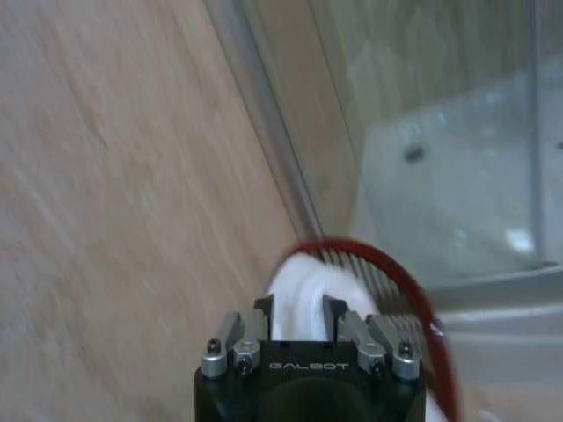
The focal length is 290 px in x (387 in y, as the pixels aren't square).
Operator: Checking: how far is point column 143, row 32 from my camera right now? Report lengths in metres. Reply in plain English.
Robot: The estimated depth of point column 143, row 32 from the camera is 0.316 metres.
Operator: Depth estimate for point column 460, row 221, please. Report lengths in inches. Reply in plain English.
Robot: Point column 460, row 221 lies at roughly 19.0 inches from the camera.
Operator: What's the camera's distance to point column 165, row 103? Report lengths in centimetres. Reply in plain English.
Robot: The range from the camera to point column 165, row 103 is 33.5 centimetres.
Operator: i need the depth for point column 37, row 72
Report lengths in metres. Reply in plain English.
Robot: Point column 37, row 72 appears at a camera distance of 0.228 metres.
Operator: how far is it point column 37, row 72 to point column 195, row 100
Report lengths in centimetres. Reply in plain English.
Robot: The distance of point column 37, row 72 from point column 195, row 100 is about 17.1 centimetres.
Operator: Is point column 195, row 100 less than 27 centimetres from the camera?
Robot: No
